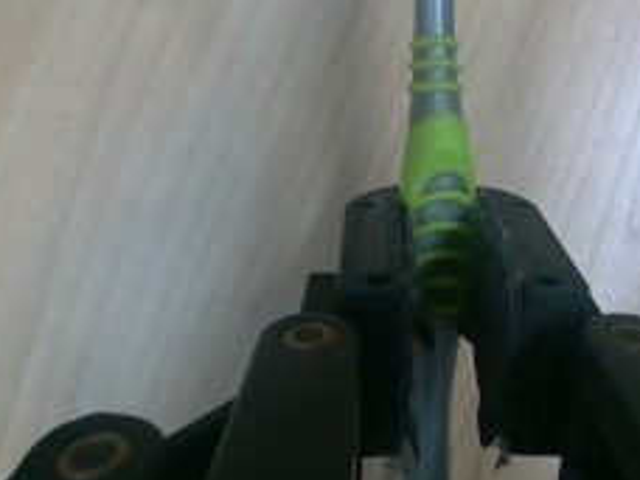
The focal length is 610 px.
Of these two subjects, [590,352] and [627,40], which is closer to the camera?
[590,352]

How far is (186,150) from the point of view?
148 mm

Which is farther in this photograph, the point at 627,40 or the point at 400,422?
the point at 627,40

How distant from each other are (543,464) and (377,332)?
0.266 feet

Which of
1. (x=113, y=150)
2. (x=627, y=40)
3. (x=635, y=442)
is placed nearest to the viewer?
(x=635, y=442)

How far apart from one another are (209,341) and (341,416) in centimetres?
9.2

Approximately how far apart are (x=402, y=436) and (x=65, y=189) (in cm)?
10.8

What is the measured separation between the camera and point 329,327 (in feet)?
0.25

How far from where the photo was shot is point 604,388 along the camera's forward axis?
64mm

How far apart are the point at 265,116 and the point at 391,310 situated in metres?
0.08

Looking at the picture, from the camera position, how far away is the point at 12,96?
0.15 meters

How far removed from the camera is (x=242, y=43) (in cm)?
14.5

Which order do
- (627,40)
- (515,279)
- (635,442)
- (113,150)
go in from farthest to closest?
(113,150) > (627,40) > (515,279) > (635,442)

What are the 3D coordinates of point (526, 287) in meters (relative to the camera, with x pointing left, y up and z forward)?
(-0.026, -0.006, 0.075)

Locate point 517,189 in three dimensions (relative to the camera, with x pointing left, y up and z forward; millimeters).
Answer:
(-45, 11, 135)

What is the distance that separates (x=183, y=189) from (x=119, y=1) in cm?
4.8

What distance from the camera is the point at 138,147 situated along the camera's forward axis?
15.0 cm

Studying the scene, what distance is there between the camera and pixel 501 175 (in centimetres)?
13.5

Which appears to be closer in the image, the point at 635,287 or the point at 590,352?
the point at 590,352

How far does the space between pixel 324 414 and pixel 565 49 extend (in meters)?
0.11

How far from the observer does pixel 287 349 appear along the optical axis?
0.238ft

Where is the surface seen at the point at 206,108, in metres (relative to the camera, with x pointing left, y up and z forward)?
(0.027, 0.031, 0.147)

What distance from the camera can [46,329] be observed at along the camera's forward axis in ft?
0.51
